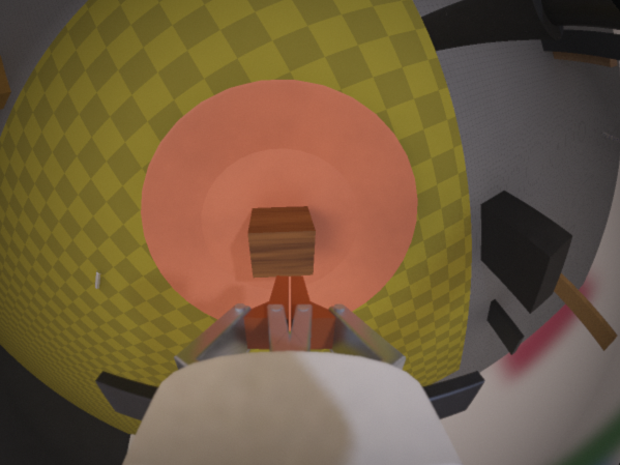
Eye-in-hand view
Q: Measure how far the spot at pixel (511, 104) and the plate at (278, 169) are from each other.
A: 155.5 cm
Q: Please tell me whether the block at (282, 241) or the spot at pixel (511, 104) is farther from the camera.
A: The spot at pixel (511, 104)
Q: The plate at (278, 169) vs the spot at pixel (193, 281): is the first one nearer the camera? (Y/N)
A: Y
